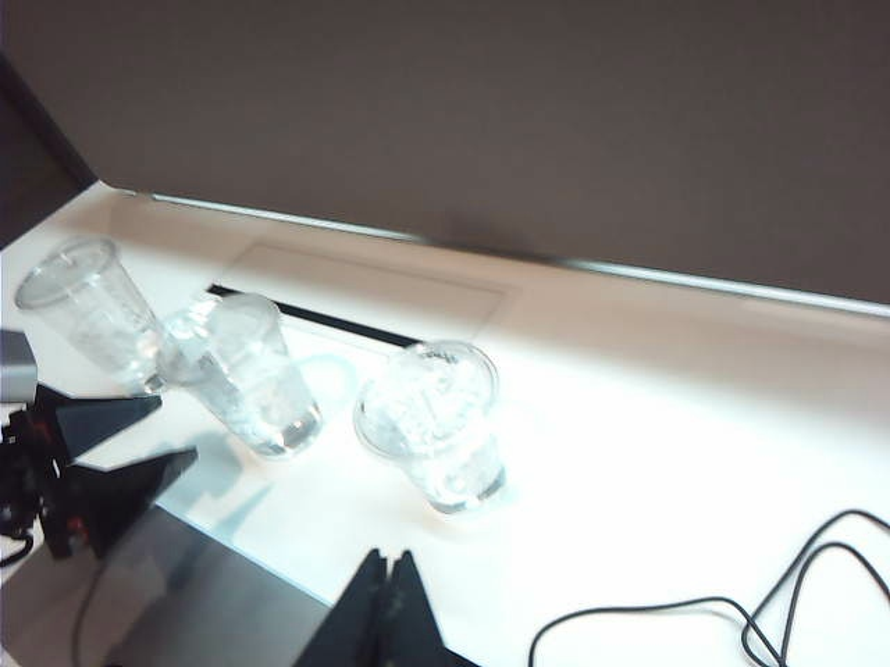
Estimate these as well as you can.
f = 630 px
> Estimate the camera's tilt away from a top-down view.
approx. 49°
